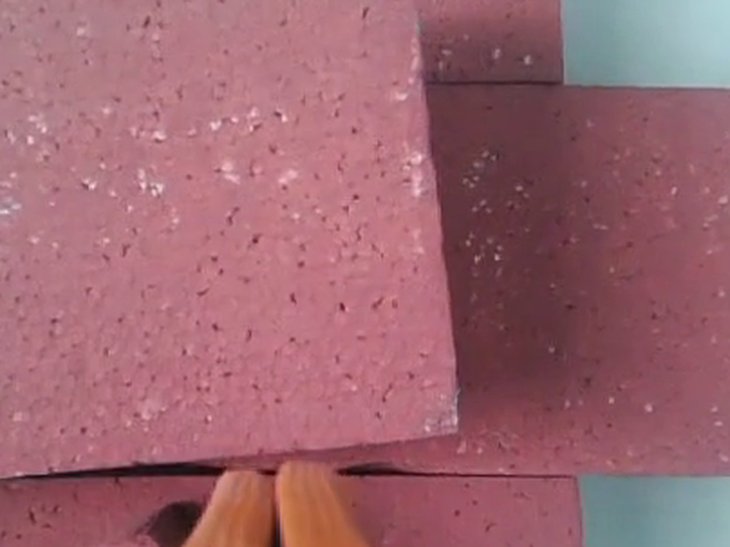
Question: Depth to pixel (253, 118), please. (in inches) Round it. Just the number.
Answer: 8

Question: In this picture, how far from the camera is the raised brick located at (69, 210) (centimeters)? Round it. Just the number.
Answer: 20

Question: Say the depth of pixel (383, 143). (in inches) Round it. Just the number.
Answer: 8

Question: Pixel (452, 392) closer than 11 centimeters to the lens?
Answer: no

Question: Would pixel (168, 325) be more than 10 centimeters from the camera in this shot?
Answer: yes

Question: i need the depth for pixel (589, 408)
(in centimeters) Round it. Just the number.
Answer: 26

